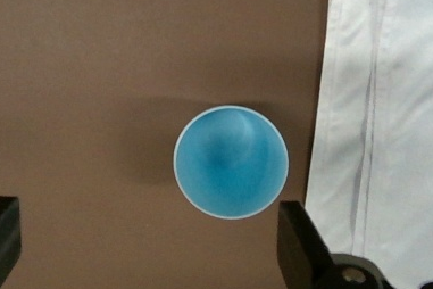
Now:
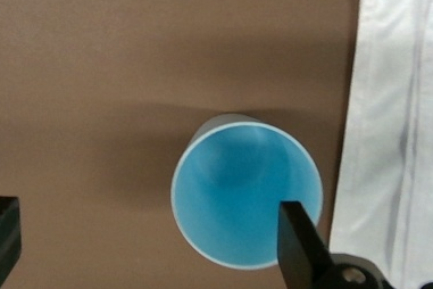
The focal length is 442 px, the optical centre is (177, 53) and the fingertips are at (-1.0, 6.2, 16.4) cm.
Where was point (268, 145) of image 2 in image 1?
[251, 127]
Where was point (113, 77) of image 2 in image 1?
[127, 75]
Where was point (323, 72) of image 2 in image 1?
[298, 71]
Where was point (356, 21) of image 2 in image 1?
[324, 31]
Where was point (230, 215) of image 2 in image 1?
[220, 181]
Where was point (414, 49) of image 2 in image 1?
[371, 54]
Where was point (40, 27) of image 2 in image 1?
[69, 35]
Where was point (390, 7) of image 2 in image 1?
[351, 20]
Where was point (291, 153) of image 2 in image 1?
[268, 133]
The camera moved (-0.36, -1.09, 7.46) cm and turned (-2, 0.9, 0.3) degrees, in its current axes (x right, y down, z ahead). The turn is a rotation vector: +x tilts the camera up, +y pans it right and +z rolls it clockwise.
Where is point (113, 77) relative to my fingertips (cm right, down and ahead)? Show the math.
Match in image 1: (127, 75)
Lens distortion: small, but the parallax is too slight for a reliable depth
Depth by eye ~ 30.6 cm
Right of the camera = (x - centre x) * depth / focal length = (113 - 177) * 30.6 / 442 = -4.4 cm
Down from the camera = (y - centre y) * depth / focal length = (77 - 53) * 30.6 / 442 = 1.7 cm
From the fingertips = (right, down, depth) - fingertips = (-4.4, 1.7, 30.6) - (-1.0, 6.2, 16.4) = (-3.4, -4.5, 14.2) cm
Would closing now pinch that exact spot? no
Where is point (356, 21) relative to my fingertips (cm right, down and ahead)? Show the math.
Match in image 1: (324, 31)
Lens distortion: small
Corrected for the turn = (324, 31) rotated by (2, -0.9, -0.3) degrees = (317, 15)
Disparity in x = 317 - 356 = -39 px
Pixels from centre = 317 - 177 = 140 px
Depth = (focal length * move right - pixels from centre * move ahead) / disparity = (442 * (-0.36) - 140 * 7.46) / (-39) = (-159.12 - 1044.4) / (-39) = -1203.52 / (-39) = 30.9 cm
Right of the camera = (x - centre x) * depth / focal length = (356 - 177) * 30.9 / 442 = 12.5 cm
Down from the camera = (y - centre y) * depth / focal length = (21 - 53) * 30.9 / 442 = -2.2 cm
From the fingertips = (right, down, depth) - fingertips = (12.5, -2.2, 30.9) - (-1.0, 6.2, 16.4) = (13.5, -8.4, 14.5) cm
Would closing now pinch that exact spot? no
